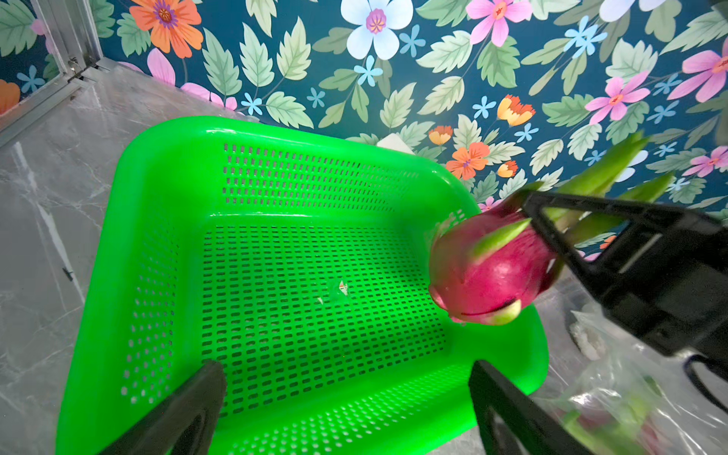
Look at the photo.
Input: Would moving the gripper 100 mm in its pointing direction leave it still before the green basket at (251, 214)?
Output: yes
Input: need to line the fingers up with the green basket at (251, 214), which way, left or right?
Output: left
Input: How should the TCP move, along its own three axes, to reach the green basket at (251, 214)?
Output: left by 120 mm; down by 34 mm; forward by 217 mm
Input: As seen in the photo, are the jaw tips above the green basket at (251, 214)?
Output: no
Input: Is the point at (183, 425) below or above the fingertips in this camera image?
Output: below
